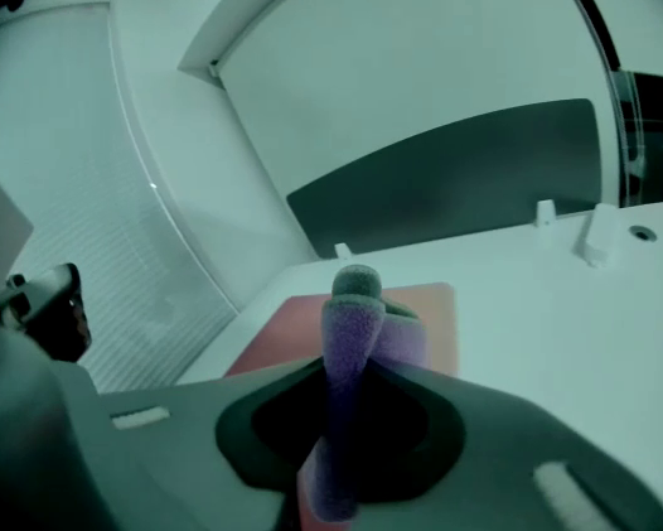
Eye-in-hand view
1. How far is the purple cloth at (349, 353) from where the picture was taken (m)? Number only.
0.086
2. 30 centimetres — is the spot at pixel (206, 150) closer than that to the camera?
no
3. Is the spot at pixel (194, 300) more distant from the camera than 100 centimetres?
no
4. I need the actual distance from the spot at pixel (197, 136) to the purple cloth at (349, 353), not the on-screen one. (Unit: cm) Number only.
93.8
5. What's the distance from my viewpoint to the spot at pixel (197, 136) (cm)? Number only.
60.0
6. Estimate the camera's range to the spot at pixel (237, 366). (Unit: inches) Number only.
16.3
